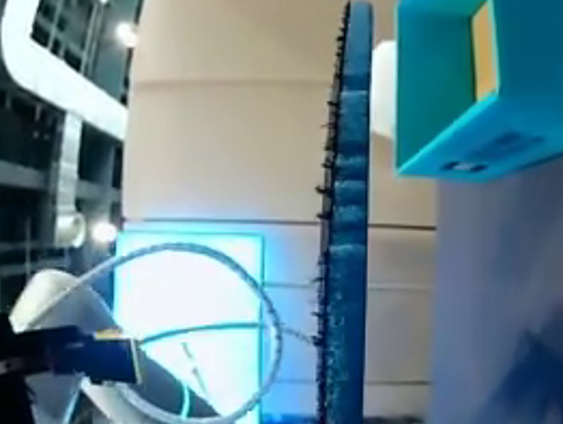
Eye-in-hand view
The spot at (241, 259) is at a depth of 184 cm.
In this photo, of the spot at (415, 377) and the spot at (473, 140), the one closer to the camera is the spot at (473, 140).
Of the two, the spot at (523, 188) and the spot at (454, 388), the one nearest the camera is the spot at (523, 188).
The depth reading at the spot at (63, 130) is 539 cm.
